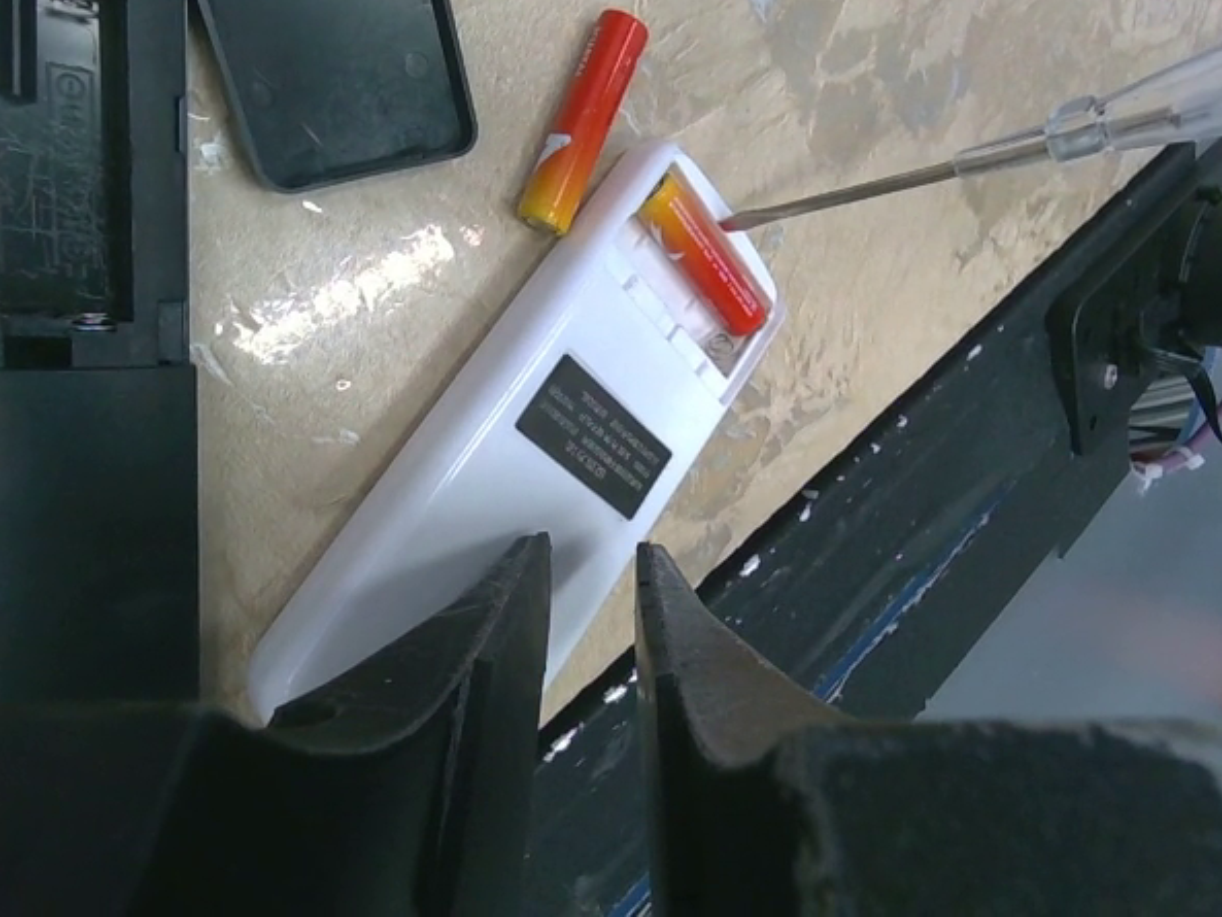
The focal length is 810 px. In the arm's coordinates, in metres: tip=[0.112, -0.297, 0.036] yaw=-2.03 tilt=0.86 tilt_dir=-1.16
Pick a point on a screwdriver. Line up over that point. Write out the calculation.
Screwdriver: pixel (1218, 93)
Going straight down, the gripper lands at: (557, 544)
Error right in the image ≈ 0.052 m
Error up in the image ≈ 0.077 m
Image right, in the arm's axes = (cos(yaw), sin(yaw)) = (cos(-2.03), sin(-2.03)) = (-0.443, -0.896)
Image up, in the arm's axes = (-sin(yaw), cos(yaw)) = (0.896, -0.443)
Move = error right × image right + error up × image up = 0.052 × (-0.443, -0.896) + 0.077 × (0.896, -0.443) = (0.046, -0.081) m
Target = tip + move = (0.112, -0.297) + (0.046, -0.081) = (0.158, -0.378) m
Length of the move = √(0.046² + (-0.081)²) = 0.093 m
Lined up before moving (within 0.02 m)? 0.093 ≥ 0.02, so no
